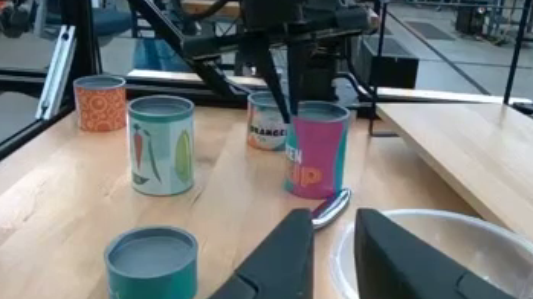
* **the pink-labelled can at (316, 153) fingertip range:** 37.5 centimetres
